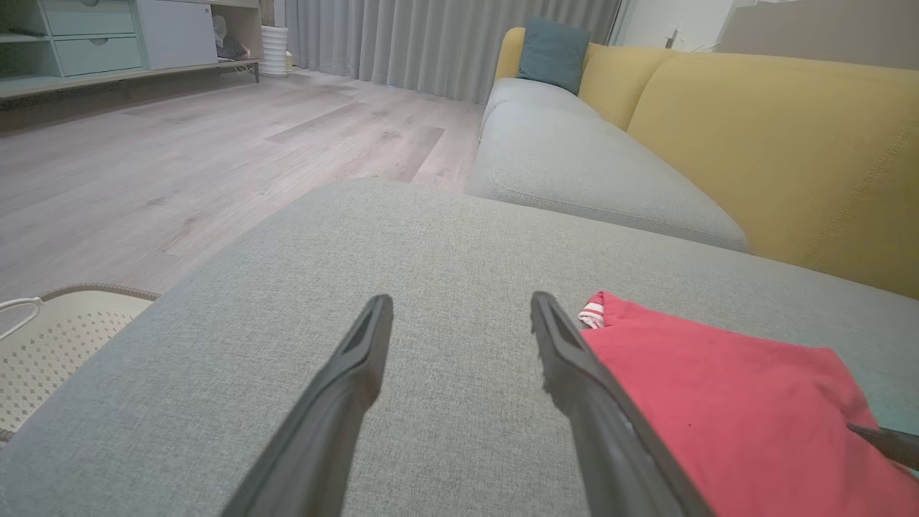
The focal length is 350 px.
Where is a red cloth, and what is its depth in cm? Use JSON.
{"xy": [748, 401], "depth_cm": 20.0}
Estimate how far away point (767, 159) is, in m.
0.72
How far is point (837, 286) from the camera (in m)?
0.44
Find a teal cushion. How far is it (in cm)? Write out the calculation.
Position in the image: (556, 42)
Opposite edges: (522, 48), (582, 62)
Size in pixels = sqrt((582 - 522)^2 + (62 - 48)^2) = 62 px
True size ≈ 43.0 cm
Distance from the camera = focal length * true size / size in pixels = 350 * 43.0 / 62 = 242.7 cm
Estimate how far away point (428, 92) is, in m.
3.50
